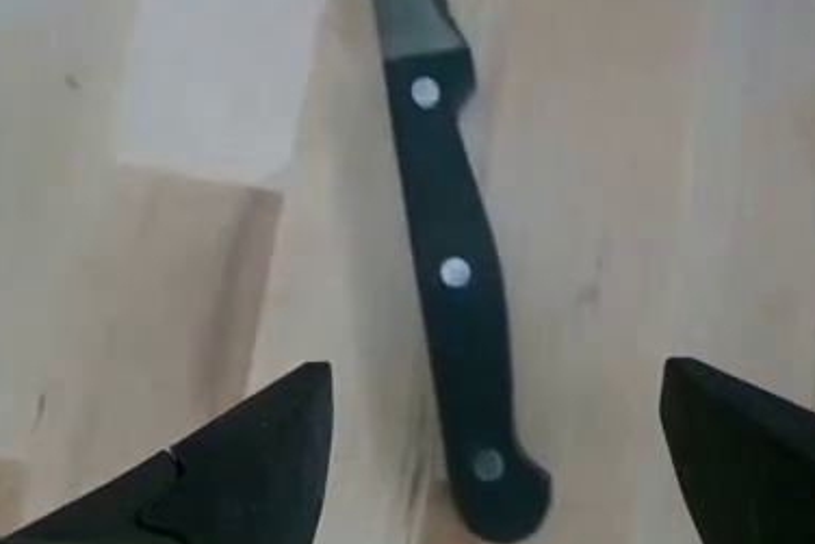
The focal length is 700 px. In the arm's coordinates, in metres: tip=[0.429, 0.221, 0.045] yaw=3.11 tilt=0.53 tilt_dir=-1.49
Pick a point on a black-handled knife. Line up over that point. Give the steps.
Black-handled knife: pixel (499, 480)
Where the gripper would land: (506, 384)
Offset right in the image ≈ -0.001 m
Offset up in the image ≈ -0.019 m
Image right, in the arm's axes = (cos(yaw), sin(yaw)) = (cos(3.11), sin(3.11)) = (-1.000, 0.032)
Image up, in the arm's axes = (-sin(yaw), cos(yaw)) = (-0.032, -1.000)
Move = offset right × image right + offset up × image up = -0.001 × (-1.000, 0.032) + (-0.019) × (-0.032, -1.000) = (0.002, 0.019) m
New position = tip + move = (0.429, 0.221) + (0.002, 0.019) = (0.431, 0.240) m
Length of the move = √(0.002² + 0.019²) = 0.019 m
Already lined up (within 0.02 m)? 0.019 < 0.02, so yes
